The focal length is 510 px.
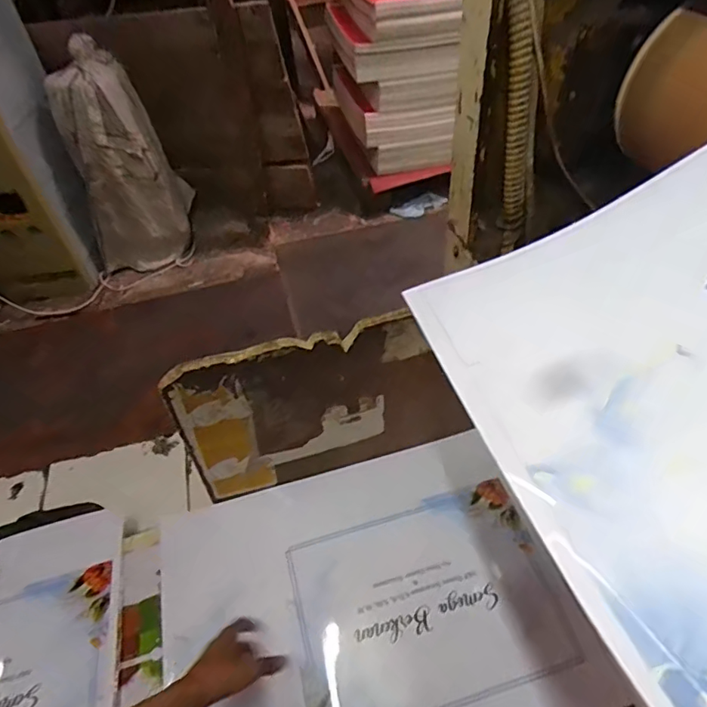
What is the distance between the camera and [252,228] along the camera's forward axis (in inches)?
64.51

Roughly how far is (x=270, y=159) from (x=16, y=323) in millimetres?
877

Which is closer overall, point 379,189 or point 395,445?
point 395,445

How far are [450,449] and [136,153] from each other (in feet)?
3.61

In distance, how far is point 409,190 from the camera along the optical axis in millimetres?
1751

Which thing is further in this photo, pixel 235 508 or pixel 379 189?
pixel 379 189

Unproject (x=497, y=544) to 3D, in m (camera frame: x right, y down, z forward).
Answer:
(0.229, 0.304, 0.823)

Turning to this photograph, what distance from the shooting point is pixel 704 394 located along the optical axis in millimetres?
338

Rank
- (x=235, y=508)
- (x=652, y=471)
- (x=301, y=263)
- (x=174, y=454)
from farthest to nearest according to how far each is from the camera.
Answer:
(x=301, y=263) → (x=174, y=454) → (x=235, y=508) → (x=652, y=471)

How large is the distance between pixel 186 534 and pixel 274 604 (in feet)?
0.65

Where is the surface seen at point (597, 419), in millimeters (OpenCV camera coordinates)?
(167, 45, 352)

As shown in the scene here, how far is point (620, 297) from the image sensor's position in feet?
1.32

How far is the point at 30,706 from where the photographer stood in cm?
71.5

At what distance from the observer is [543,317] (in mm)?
411

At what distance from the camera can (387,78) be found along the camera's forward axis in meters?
1.44

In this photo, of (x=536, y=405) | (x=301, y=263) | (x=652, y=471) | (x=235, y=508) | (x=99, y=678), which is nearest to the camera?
(x=652, y=471)

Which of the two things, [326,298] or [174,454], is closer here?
[174,454]

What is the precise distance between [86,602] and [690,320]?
2.936ft

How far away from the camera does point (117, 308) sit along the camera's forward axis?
58.53 inches

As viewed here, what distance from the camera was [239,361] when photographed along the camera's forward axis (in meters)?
0.69

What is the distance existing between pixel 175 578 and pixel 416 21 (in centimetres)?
143.7

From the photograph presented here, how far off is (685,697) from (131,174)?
1.45 m

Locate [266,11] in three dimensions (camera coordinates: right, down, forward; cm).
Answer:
(-22.2, -86.6, 127.2)
